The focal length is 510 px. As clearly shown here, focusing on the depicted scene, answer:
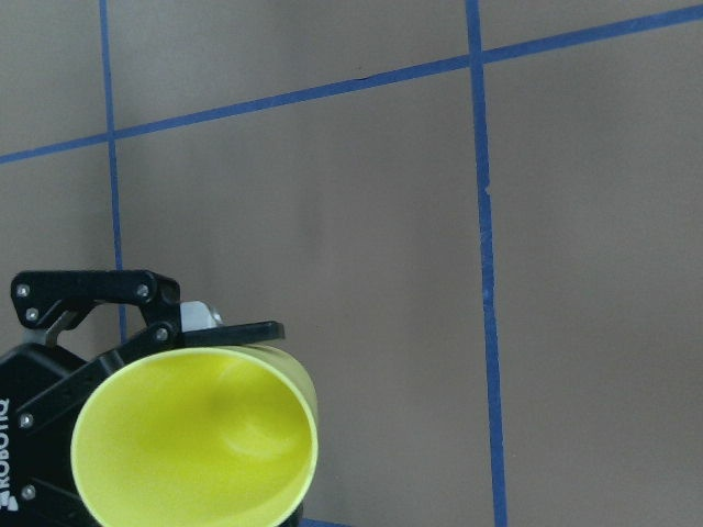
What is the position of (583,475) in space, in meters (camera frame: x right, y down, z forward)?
(0.173, 0.160, 0.377)

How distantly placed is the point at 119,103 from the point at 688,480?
623 mm

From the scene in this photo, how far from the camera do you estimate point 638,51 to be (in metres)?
0.354

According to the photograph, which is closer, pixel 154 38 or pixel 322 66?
pixel 322 66

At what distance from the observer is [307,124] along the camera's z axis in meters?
0.462

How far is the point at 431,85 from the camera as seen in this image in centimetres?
41.5

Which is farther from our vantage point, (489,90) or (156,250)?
(156,250)

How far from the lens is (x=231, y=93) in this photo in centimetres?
49.5

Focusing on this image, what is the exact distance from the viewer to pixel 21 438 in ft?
0.636

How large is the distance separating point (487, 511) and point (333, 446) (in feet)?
0.462

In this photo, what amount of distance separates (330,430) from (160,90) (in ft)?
1.267

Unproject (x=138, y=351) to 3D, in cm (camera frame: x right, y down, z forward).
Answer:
(-8.0, 3.4, 19.1)

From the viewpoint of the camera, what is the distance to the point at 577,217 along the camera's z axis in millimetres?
374

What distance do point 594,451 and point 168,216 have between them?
1.464 feet

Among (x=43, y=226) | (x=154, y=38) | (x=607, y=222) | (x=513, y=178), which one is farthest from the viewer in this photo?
(x=43, y=226)

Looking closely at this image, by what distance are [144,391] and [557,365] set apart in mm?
304

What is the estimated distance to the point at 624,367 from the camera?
36.4cm

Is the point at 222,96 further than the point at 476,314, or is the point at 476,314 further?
the point at 222,96

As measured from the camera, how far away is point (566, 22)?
14.66 inches

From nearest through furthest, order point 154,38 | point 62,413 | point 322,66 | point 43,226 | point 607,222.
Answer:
1. point 62,413
2. point 607,222
3. point 322,66
4. point 154,38
5. point 43,226

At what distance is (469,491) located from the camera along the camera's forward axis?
412mm

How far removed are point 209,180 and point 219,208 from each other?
0.030 meters

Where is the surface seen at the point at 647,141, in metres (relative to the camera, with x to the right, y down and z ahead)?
(0.207, -0.084, 0.354)
